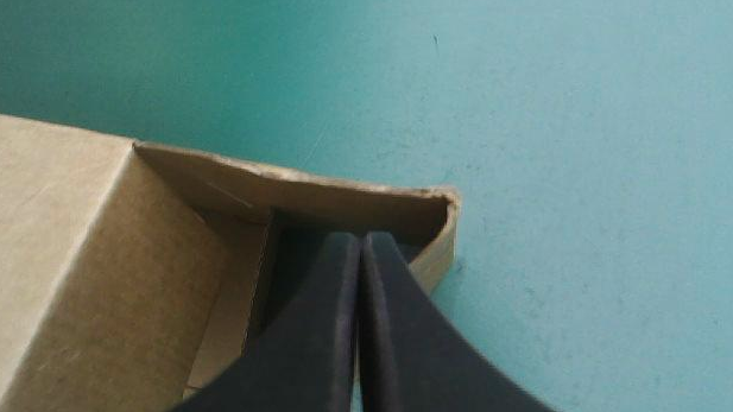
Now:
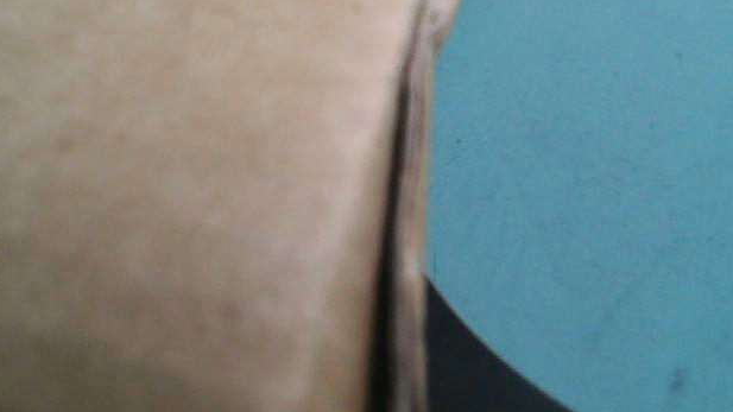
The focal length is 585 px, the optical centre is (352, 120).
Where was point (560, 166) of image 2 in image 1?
[367, 154]
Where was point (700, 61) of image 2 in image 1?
[449, 43]
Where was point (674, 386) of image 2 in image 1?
[460, 273]
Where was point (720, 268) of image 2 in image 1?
[479, 188]
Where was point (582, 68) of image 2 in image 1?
[370, 78]
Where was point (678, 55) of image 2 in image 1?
[433, 43]
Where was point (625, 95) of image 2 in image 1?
[401, 88]
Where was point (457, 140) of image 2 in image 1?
[298, 160]
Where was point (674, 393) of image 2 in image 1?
[461, 278]
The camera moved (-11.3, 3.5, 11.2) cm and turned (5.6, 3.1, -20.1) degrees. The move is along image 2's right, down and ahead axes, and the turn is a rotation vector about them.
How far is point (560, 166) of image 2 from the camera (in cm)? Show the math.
In image 1: (367, 154)
Lens distortion: small
Without the rotation = (367, 154) rotated by (-5.6, -3.1, 20.1) degrees = (313, 208)
Shift in x = 313 - 560 = -247 px
Pixels from centre = 313 - 352 = -39 px
Depth = (focal length · move right - pixels from centre · move ahead) / shift = (585 · (-11.3) - (-39) · 11.2) / (-247) = (-6610.5 - (-436.8)) / (-247) = -6173.7 / (-247) = 25.0 cm
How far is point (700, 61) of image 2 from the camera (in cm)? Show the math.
In image 1: (449, 43)
Lens distortion: small
Without the rotation = (449, 43) rotated by (-5.6, -3.1, 20.1) degrees = (427, 132)
Shift in x = 427 - 700 = -273 px
Pixels from centre = 427 - 352 = 75 px
Depth = (focal length · move right - pixels from centre · move ahead) / shift = (585 · (-11.3) - 75 · 11.2) / (-273) = (-6610.5 - 840) / (-273) = -7450.5 / (-273) = 27.3 cm
